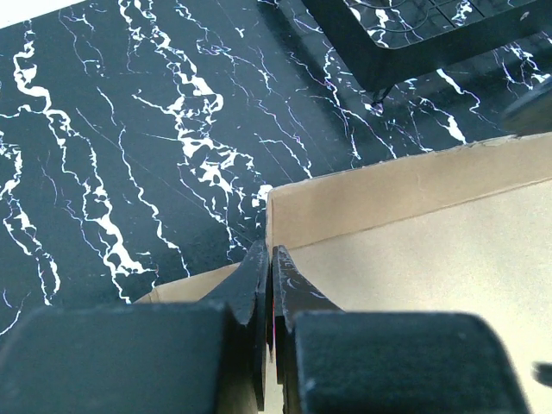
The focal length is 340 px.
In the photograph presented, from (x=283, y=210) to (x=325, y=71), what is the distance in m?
0.243

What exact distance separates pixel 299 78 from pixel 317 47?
47 millimetres

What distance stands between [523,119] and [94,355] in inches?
5.11

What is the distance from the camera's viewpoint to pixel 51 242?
0.902 ft

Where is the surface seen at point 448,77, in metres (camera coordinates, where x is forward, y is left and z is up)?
(0.342, -0.175, 0.137)

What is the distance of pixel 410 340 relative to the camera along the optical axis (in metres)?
0.032

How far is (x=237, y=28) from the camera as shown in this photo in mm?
367

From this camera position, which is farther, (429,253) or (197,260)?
(197,260)

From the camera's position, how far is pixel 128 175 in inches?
11.75

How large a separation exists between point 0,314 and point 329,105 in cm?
32.7

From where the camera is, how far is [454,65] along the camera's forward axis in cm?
34.8

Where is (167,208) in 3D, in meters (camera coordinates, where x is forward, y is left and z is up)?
(0.287, 0.094, 0.002)

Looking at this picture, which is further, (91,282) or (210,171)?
(210,171)

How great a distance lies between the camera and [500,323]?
213 mm

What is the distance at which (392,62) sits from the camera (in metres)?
0.274

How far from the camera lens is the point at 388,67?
27.9cm
